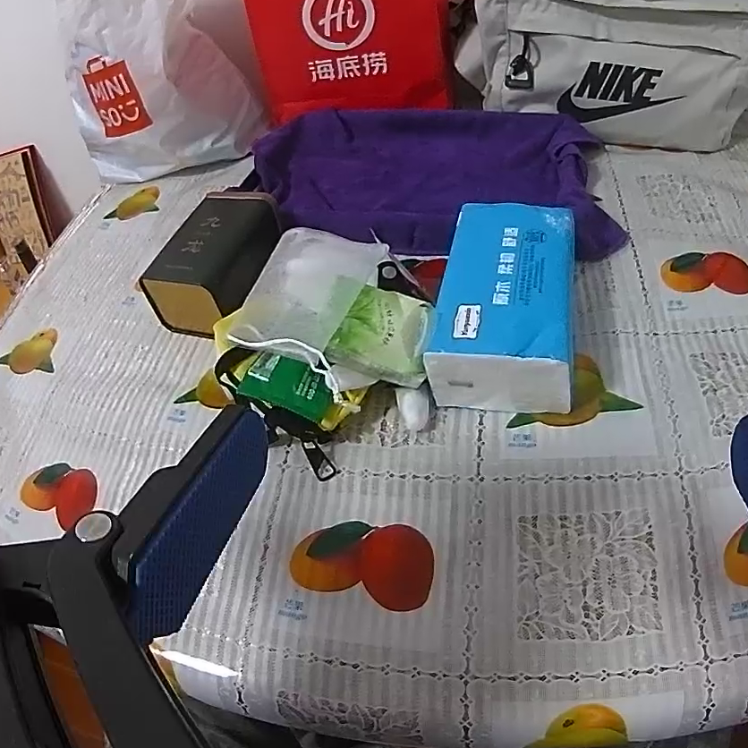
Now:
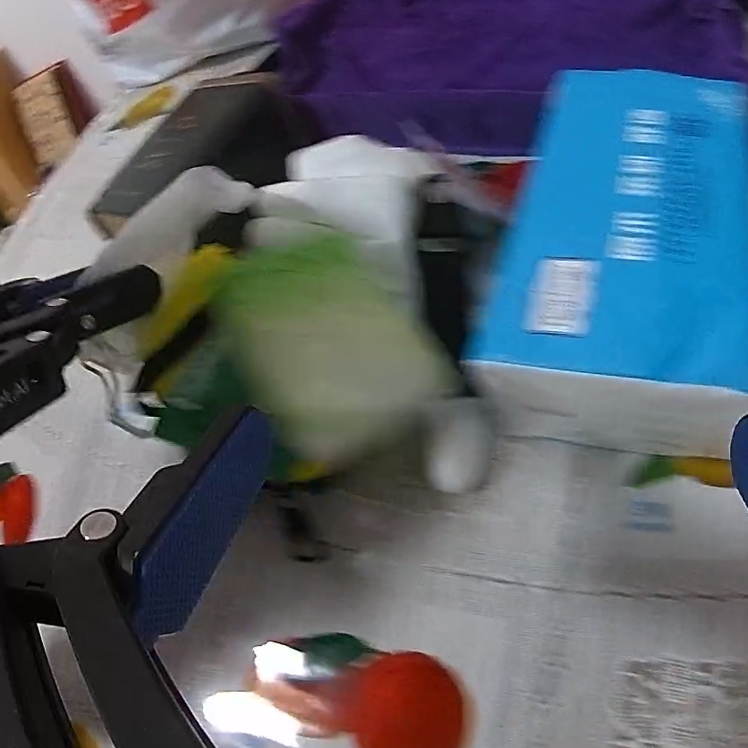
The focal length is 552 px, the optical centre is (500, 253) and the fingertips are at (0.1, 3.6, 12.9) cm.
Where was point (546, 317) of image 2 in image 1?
[460, 331]
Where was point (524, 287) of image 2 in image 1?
[449, 318]
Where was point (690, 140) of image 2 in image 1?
[535, 244]
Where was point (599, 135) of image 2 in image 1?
[484, 243]
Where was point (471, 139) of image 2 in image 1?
[406, 245]
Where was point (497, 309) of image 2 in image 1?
[435, 328]
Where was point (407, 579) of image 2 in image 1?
[386, 484]
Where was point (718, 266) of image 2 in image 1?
[546, 306]
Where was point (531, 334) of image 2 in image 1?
[454, 338]
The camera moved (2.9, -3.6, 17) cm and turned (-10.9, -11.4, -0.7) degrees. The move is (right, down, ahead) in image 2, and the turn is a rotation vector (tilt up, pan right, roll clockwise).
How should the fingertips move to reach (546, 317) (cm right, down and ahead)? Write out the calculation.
Same point in image 1: (460, 331)
Lens distortion: small
With the camera's turn undone = (460, 331) rotated by (10.9, 11.4, 0.7) degrees = (570, 225)
Shift in y = 225 − 317 = -92 px
Pixels from centre = 225 − 253 = -28 px
Depth = (focal length × move down − pixels from centre × move ahead) / shift = (552 × (-3.6) − (-28) × 17) / (-92) = (-1987.2 − (-476)) / (-92) = -1511.2 / (-92) = 16.4 cm
Right of the camera = (x − centre x) × depth / focal length = (546 − 500) × 16.4 / 552 = 1.4 cm
Down from the camera = (y − centre y) × depth / focal length = (317 − 253) × 16.4 / 552 = 1.9 cm
Offset = (right, down, depth) − fingertips = (1.4, 1.9, 16.4) − (0.1, 3.6, 12.9) = (1.3, -1.7, 3.5) cm
If I closed now, would that point be between the fingertips? no
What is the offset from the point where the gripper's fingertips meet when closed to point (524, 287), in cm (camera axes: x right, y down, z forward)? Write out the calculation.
Same point in image 1: (449, 318)
Lens distortion: small
With the camera's turn undone = (449, 318) rotated by (10.9, 11.4, 0.7) degrees = (559, 212)
Shift in y = 212 − 287 = -75 px
Pixels from centre = 212 − 253 = -41 px
Depth = (focal length × move down − pixels from centre × move ahead) / shift = (552 × (-3.6) − (-41) × 17) / (-75) = (-1987.2 − (-697)) / (-75) = -1290.2 / (-75) = 17.2 cm
Right of the camera = (x − centre x) × depth / focal length = (524 − 500) × 17.2 / 552 = 0.7 cm
Down from the camera = (y − centre y) × depth / focal length = (287 − 253) × 17.2 / 552 = 1.1 cm
Offset = (right, down, depth) − fingertips = (0.7, 1.1, 17.2) − (0.1, 3.6, 12.9) = (0.6, -2.5, 4.3) cm
If I closed now, would that point be between the fingertips? no
